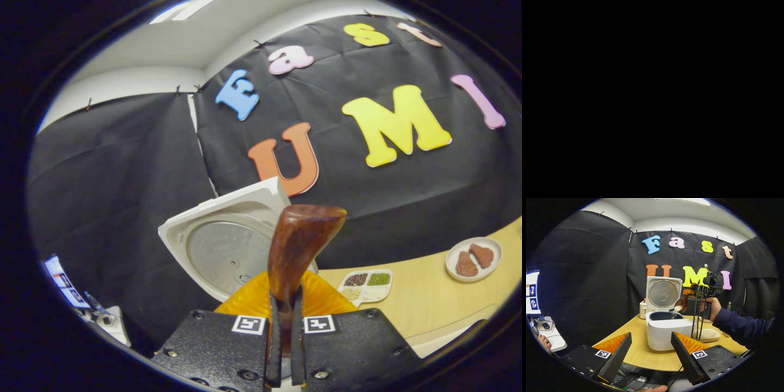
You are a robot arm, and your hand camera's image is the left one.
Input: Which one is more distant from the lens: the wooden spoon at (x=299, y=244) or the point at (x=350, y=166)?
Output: the point at (x=350, y=166)
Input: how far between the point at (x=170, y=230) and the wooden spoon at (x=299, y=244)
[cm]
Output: about 22 cm
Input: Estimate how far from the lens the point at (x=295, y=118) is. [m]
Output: about 0.70 m
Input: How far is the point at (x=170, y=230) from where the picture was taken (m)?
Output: about 0.23 m
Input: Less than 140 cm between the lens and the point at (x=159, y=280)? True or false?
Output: true
